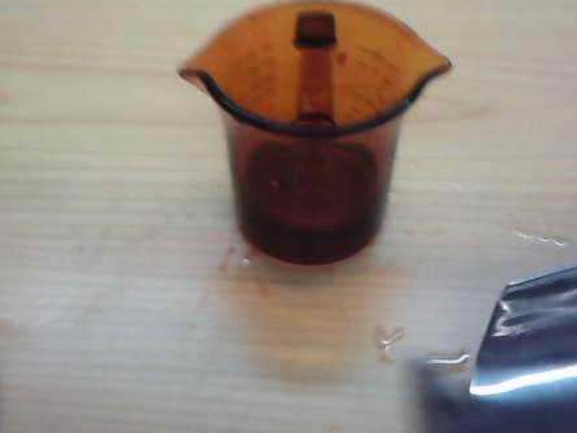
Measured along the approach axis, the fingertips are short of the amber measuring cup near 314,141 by 2.4in.
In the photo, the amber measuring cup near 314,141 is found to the right of the gripper.
